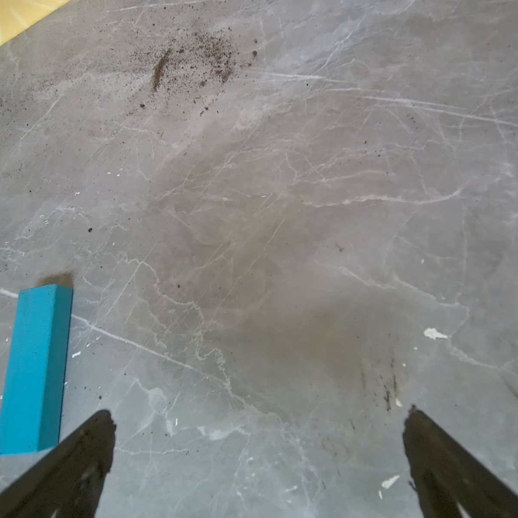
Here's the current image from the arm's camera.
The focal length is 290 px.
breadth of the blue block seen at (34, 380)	3.5 cm.
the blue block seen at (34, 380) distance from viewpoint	17.3 cm.
